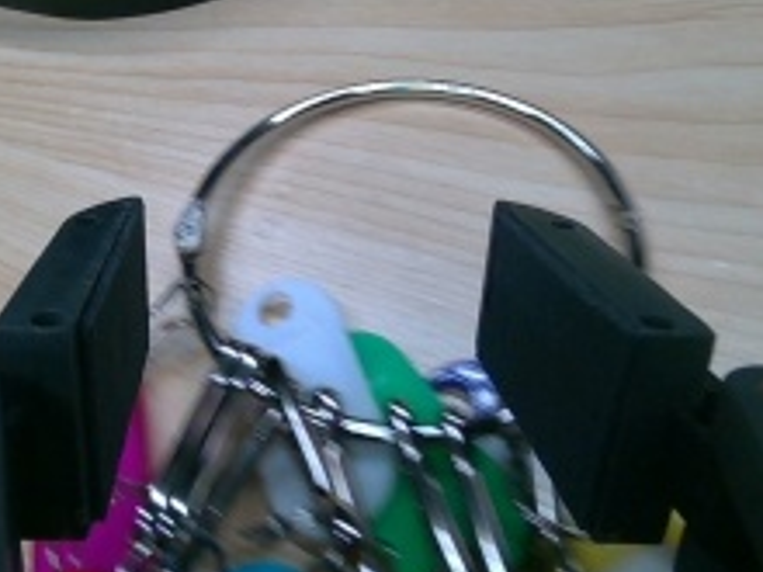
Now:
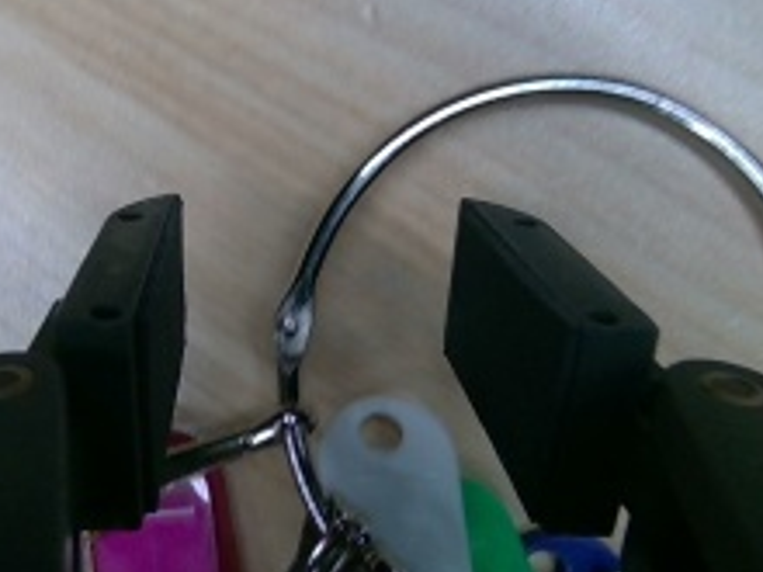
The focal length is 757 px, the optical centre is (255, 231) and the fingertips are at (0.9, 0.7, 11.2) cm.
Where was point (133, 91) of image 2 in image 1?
[94, 165]
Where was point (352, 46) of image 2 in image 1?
[235, 114]
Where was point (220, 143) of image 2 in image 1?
[150, 178]
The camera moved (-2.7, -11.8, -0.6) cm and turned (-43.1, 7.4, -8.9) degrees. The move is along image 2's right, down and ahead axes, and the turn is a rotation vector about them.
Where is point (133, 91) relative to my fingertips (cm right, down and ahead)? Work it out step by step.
In image 1: (94, 165)
Lens distortion: small
Corrected for the turn = (94, 165) rotated by (43.1, -7.4, 8.9) degrees = (-50, -698)
Shift in y = -698 - 91 = -789 px
Pixels from centre = -698 - 231 = -929 px
Depth = (focal length * move down - pixels from centre * move ahead) / shift = (757 * (-11.8) - (-929) * (-0.6)) / (-789) = (-8932.6 - 557.4) / (-789) = -9490 / (-789) = 12.0 cm
Right of the camera = (x - centre x) * depth / focal length = (133 - 255) * 12.0 / 757 = -1.9 cm
Down from the camera = (y - centre y) * depth / focal length = (91 - 231) * 12.0 / 757 = -2.2 cm
From the fingertips = (right, down, depth) - fingertips = (-1.9, -2.2, 12.0) - (0.9, 0.7, 11.2) = (-2.8, -2.9, 0.8) cm
Between the fingers? no
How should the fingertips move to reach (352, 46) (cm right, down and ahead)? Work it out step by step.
In image 1: (235, 114)
Lens distortion: small
Corrected for the turn = (235, 114) rotated by (43.1, -7.4, 8.9) degrees = (184, -755)
Shift in y = -755 - 46 = -801 px
Pixels from centre = -755 - 231 = -986 px
Depth = (focal length * move down - pixels from centre * move ahead) / shift = (757 * (-11.8) - (-986) * (-0.6)) / (-801) = (-8932.6 - 591.6) / (-801) = -9524.2 / (-801) = 11.9 cm
Right of the camera = (x - centre x) * depth / focal length = (352 - 255) * 11.9 / 757 = 1.5 cm
Down from the camera = (y - centre y) * depth / focal length = (46 - 231) * 11.9 / 757 = -2.9 cm
From the fingertips = (right, down, depth) - fingertips = (1.5, -2.9, 11.9) - (0.9, 0.7, 11.2) = (0.6, -3.6, 0.7) cm
Between the fingers? no
